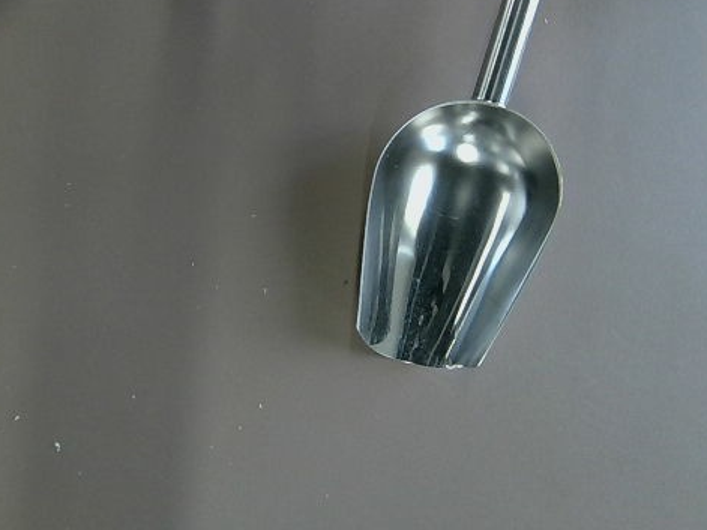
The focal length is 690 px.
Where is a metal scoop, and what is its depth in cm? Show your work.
Position in the image: (467, 182)
Edges: (415, 119), (560, 179)
Size in the image = sqrt((560 - 415)^2 + (179 - 119)^2) = 157 px
Real size ≈ 8.0 cm
Distance from the camera = focal length * real size / size in the image = 690 * 8.0 / 157 = 35.2 cm
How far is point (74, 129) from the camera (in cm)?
39.2
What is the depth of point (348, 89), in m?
0.397
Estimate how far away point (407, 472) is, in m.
0.385
